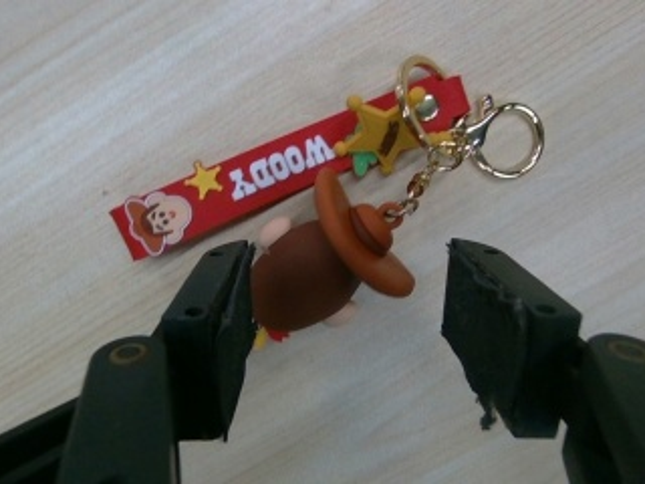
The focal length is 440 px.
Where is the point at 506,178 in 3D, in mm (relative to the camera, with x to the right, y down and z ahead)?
(59, -20, 140)

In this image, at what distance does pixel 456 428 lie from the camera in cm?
15.4

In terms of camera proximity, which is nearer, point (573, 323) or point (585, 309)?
point (573, 323)

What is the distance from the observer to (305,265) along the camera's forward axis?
0.376 ft

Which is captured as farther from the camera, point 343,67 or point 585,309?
point 585,309

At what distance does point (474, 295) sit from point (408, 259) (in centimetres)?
5.4

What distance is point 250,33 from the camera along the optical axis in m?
0.127

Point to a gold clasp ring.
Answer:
(514, 138)

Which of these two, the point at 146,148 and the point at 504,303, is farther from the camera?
the point at 146,148

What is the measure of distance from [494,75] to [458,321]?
0.081 m

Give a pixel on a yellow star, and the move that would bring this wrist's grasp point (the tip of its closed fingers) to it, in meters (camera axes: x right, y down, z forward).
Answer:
[381, 136], offset (0.009, -0.037, 0.008)

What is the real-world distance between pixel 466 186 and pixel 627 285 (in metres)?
0.068

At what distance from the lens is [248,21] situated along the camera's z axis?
0.126 meters

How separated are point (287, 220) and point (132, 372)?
6.6 cm

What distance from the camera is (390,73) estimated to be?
132mm

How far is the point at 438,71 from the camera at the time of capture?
0.126 m

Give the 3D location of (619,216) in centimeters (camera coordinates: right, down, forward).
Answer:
(9.8, -0.8, 14.6)

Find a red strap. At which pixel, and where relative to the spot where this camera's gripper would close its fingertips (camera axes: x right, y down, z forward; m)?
(279, 170), offset (-0.020, -0.028, 0.013)

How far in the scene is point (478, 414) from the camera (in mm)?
154

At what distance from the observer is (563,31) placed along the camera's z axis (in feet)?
0.438
